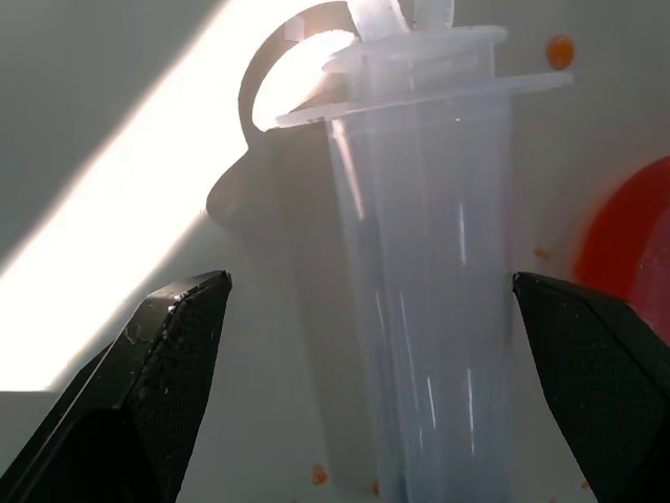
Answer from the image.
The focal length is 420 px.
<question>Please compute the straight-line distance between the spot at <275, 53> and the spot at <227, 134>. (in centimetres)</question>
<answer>approx. 2.4 centimetres</answer>
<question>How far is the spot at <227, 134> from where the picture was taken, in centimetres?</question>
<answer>approx. 10.8 centimetres</answer>
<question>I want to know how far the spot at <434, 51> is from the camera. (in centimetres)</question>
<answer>approx. 8.5 centimetres</answer>
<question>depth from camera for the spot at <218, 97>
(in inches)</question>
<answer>approx. 4.2 inches</answer>
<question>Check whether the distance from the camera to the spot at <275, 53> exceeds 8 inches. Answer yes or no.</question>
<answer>no</answer>
